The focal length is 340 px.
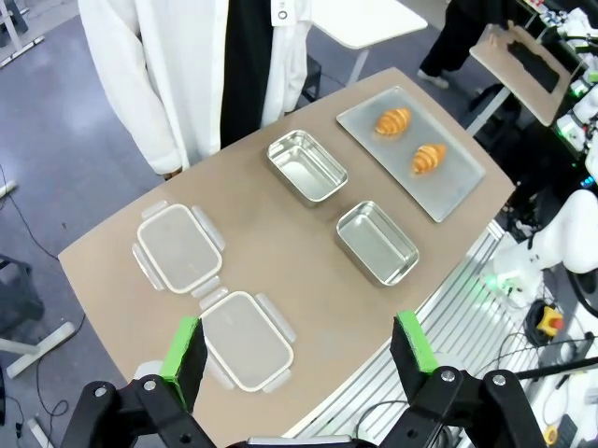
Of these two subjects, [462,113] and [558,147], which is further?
[462,113]

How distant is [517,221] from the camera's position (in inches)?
81.27

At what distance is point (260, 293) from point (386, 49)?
8.718 ft

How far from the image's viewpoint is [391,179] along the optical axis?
0.875 meters

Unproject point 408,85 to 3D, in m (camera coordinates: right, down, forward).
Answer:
(0.381, -0.499, 1.064)

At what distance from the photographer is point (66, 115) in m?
1.763

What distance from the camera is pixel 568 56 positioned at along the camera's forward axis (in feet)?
6.521

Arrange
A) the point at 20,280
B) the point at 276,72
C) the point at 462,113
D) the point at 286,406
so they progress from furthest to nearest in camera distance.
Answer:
the point at 462,113 > the point at 20,280 > the point at 276,72 > the point at 286,406

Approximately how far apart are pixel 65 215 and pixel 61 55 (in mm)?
1539

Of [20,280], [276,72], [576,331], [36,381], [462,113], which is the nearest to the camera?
[276,72]

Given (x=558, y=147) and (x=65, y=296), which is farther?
(x=558, y=147)

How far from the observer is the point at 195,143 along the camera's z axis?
30.80 inches

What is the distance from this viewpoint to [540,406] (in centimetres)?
75.2

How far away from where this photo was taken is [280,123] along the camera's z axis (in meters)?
0.881

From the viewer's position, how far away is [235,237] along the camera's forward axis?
2.396 ft

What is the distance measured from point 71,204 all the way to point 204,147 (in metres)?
1.255

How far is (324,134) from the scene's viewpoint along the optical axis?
895 millimetres

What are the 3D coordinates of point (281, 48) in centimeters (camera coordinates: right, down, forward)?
(-3.7, -39.0, 65.9)

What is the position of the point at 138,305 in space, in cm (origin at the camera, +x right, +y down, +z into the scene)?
(-32.8, 15.7, 63.2)

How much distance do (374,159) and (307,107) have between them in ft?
0.785

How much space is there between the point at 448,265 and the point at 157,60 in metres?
0.809

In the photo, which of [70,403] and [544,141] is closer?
[70,403]

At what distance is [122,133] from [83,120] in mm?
339
